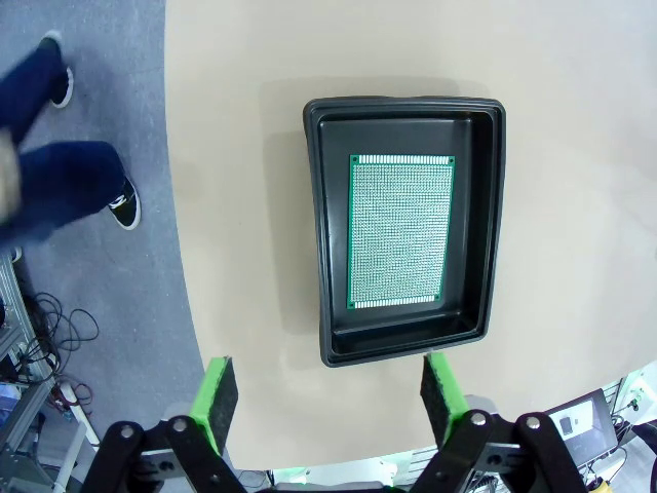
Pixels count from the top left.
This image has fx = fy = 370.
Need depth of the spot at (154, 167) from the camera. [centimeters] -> 101.6 cm
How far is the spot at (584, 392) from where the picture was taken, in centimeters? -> 41.0 cm
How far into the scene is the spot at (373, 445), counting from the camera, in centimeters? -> 36.0 cm
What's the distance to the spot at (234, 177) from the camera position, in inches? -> 9.5 in
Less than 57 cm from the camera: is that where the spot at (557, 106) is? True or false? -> True
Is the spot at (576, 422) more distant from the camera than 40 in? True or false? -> False
